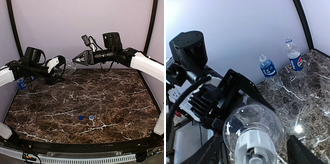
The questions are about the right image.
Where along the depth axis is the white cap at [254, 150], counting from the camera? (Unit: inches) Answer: 2.8
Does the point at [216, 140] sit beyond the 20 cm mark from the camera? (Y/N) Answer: N
